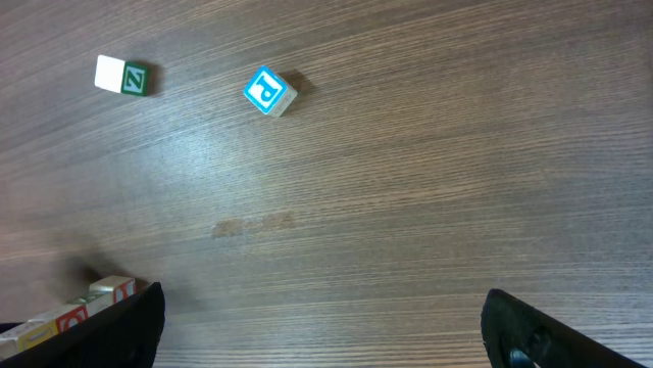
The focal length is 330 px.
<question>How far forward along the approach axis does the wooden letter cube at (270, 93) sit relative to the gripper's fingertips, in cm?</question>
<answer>20.7</answer>
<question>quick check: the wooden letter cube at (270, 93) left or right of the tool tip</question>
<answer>left</answer>
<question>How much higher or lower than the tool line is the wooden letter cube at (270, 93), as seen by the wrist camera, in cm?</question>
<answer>up by 2.5</answer>
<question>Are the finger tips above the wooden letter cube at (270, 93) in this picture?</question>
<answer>no</answer>
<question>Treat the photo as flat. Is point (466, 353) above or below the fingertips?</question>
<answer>below</answer>
